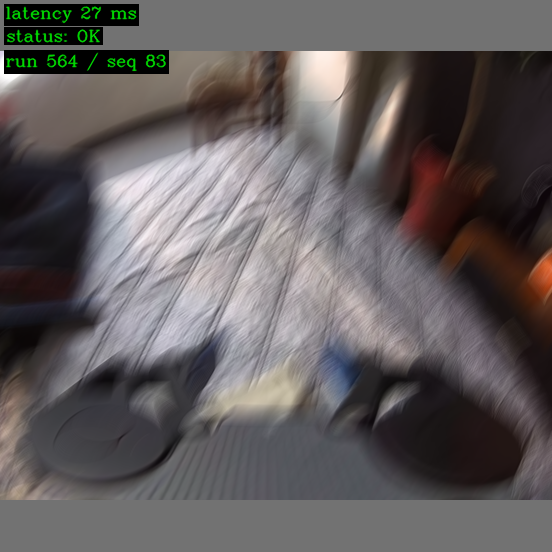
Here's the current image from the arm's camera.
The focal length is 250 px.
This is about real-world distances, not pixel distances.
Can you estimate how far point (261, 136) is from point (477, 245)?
58.2 cm

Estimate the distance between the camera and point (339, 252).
26.4 cm

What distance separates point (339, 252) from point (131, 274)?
22.3 cm

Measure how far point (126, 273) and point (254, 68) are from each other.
136.3 cm

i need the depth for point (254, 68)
101.5 cm

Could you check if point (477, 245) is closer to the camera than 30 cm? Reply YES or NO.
NO

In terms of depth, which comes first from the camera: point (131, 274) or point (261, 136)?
point (131, 274)

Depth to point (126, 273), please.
24.6 cm

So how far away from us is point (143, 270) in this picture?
24.8 cm

